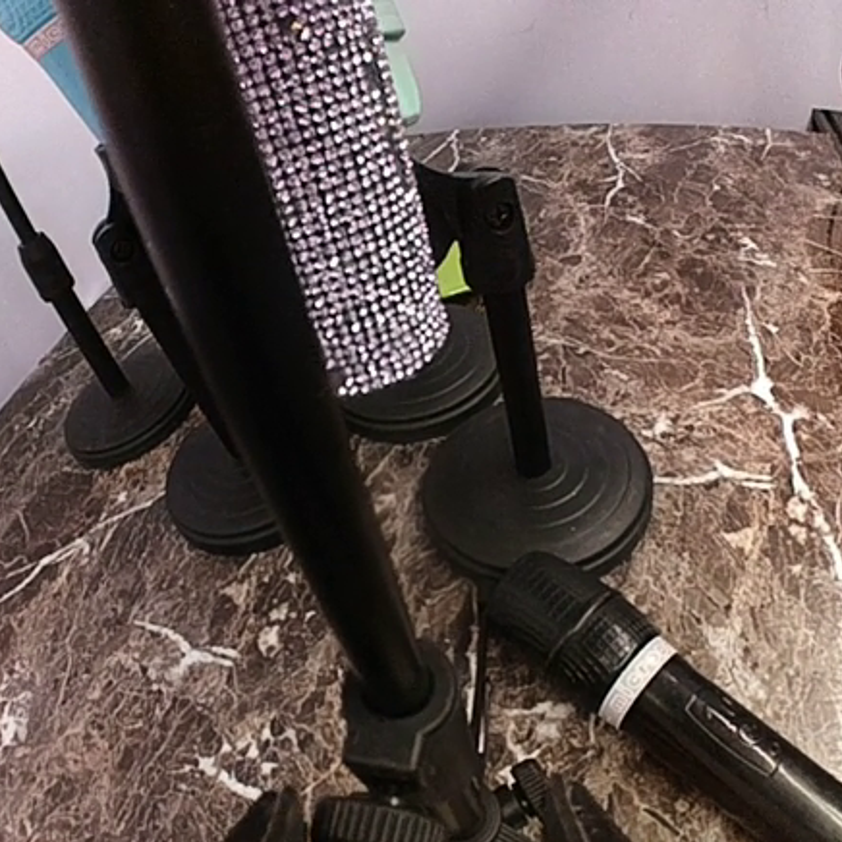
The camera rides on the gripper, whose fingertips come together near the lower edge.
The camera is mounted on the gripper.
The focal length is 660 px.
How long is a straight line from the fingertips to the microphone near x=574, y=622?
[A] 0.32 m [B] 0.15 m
B
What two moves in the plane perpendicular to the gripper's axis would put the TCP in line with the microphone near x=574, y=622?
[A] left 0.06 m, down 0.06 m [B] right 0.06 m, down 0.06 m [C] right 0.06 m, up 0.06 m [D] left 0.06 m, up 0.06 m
B
